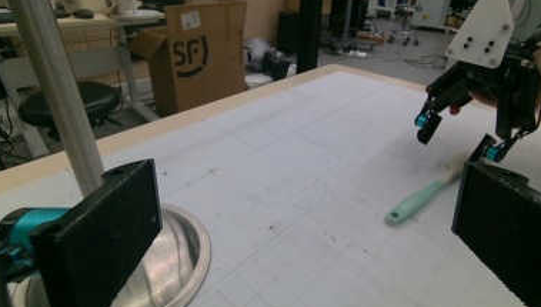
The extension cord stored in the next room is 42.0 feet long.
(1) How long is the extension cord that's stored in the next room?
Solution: The extension cord is 42.0 feet long.
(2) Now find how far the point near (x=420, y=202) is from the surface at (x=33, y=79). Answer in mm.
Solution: About 1898 millimetres
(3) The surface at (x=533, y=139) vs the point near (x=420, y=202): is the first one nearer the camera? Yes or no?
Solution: No
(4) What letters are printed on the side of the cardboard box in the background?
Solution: The letters SF
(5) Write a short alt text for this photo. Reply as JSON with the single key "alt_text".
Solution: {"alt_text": "View from a gripper over a white-topped table with a green-handled utensil, a shiny metal dish and another robotic gripper."}
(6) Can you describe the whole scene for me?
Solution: A white-covered table in a cluttered workspace holds a utensil with a pale green handle and a round, shiny metal object. Black gripper jaws frame the view on both sides, and another robotic gripper reaches in from the upper right. Behind the table are a cardboard box, a dark round stool and various pieces of equipment.
